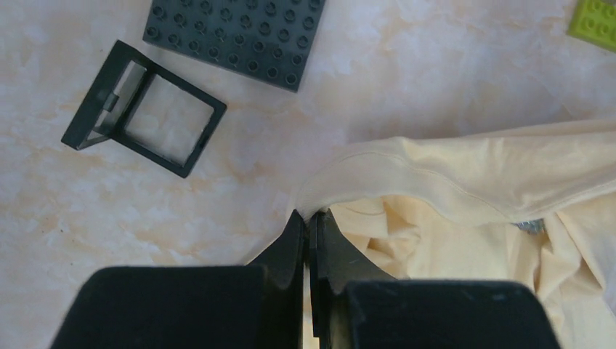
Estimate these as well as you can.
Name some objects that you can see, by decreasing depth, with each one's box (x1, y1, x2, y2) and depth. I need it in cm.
gray object: [143, 0, 325, 92], 25.4 cm
black plastic frame: [62, 41, 227, 178], 18.2 cm

